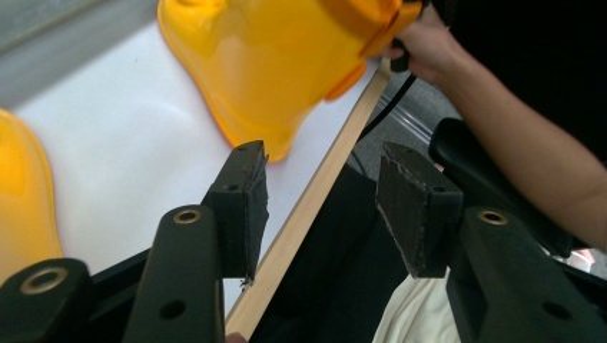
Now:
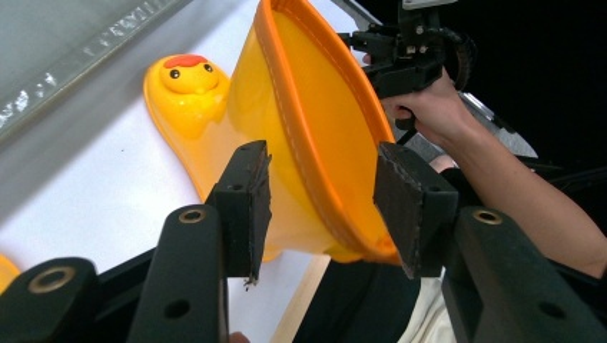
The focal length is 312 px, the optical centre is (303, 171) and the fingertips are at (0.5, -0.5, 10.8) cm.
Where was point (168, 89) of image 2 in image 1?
[179, 2]
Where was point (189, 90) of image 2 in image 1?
[199, 2]
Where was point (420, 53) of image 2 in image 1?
out of view
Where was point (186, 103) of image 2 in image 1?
[196, 13]
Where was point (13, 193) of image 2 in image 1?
[36, 80]
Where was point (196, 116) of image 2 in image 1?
[205, 24]
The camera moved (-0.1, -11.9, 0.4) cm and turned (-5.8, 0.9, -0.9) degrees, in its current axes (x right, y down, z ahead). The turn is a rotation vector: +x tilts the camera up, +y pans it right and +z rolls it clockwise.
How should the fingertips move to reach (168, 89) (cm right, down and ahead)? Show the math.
Same point in image 1: (179, 2)
Lens distortion: small
Without the rotation = (179, 2) rotated by (5.8, -0.9, 0.9) degrees = (168, -45)
Parallax in y = -45 − 89 = -134 px
Pixels from centre = -45 − 171 = -216 px
Depth = (focal length × move down − pixels from centre × move ahead) / parallax = (312 × (-11.9) − (-216) × 0.4) / (-134) = (-3712.8 − (-86.4)) / (-134) = -3626.4 / (-134) = 27.1 cm
Right of the camera ≈ -11.8 cm
Down from the camera ≈ -7.2 cm
From the fingertips = (right, down, depth) − fingertips = (-11.8, -7.2, 27.1) − (0.5, -0.5, 10.8) = (-12.3, -6.7, 16.3) cm
Would closing now pinch that exact spot? no
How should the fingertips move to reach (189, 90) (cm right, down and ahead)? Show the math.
Same point in image 1: (199, 2)
Lens distortion: small
Without the rotation = (199, 2) rotated by (5.8, -0.9, 0.9) degrees = (190, -44)
Parallax in y = -44 − 90 = -134 px
Pixels from centre = -44 − 171 = -215 px
Depth = (focal length × move down − pixels from centre × move ahead) / parallax = (312 × (-11.9) − (-215) × 0.4) / (-134) = (-3712.8 − (-86)) / (-134) = -3626.8 / (-134) = 27.1 cm
Right of the camera = (x − centre x) × depth / focal length = (189 − 303) × 27.1 / 312 = -9.9 cm
Down from the camera = (y − centre y) × depth / focal length = (90 − 171) × 27.1 / 312 = -7.0 cm
From the fingertips = (right, down, depth) − fingertips = (-9.9, -7.0, 27.1) − (0.5, -0.5, 10.8) = (-10.4, -6.5, 16.3) cm
Would closing now pinch that exact spot? no
